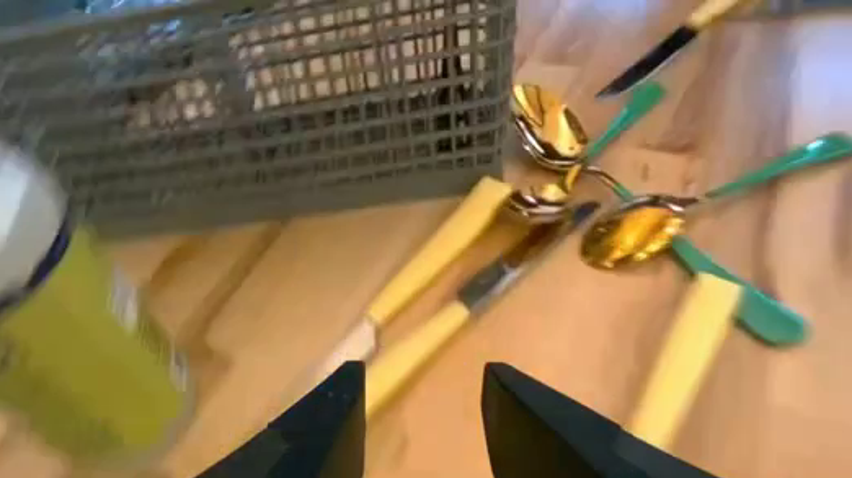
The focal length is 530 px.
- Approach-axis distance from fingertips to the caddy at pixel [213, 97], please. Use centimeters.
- Looks like 19.6cm.
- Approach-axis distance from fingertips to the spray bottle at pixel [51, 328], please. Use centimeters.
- Looks like 6.0cm.
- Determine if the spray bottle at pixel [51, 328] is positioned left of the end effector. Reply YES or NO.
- YES
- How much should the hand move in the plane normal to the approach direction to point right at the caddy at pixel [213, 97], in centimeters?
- It's 8.9cm to the left and 6.1cm up in the gripper's frame.
